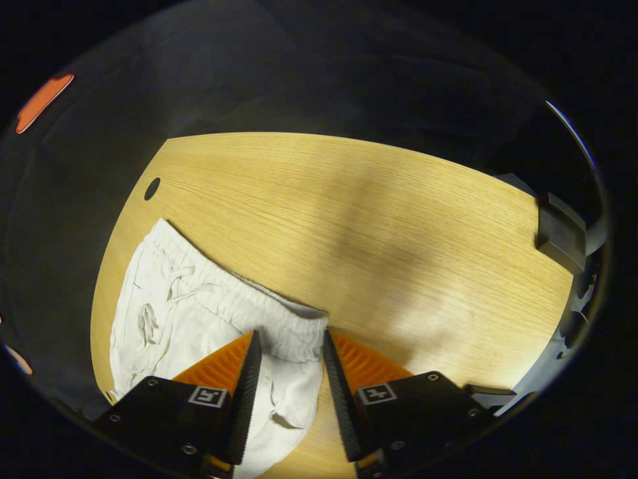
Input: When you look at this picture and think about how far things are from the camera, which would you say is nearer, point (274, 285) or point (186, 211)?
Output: Point (274, 285), by the look of it.
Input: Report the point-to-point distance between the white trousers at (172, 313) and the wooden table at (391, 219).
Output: Around 25.5 cm, point to point.
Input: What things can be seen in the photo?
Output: White garment, wooden table, orange and black gripper fingers
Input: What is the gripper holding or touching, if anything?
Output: Possibly the waistband of a white garment
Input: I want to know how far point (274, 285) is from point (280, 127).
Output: Looks like 58.7 cm.
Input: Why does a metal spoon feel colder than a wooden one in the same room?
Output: Metal conducts heat away from your hand faster than wood does.
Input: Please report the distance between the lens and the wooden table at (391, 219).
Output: Approximately 16.1 cm.
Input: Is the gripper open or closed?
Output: The gripper is partly open, with a gap between its two fingers.
